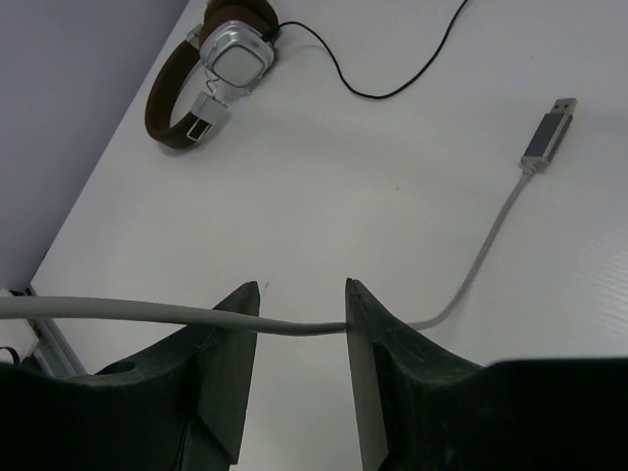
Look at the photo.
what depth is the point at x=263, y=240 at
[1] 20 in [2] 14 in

[2] 14 in

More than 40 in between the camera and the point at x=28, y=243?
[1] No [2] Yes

[1] No

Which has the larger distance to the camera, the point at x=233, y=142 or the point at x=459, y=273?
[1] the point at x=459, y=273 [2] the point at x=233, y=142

[2] the point at x=233, y=142

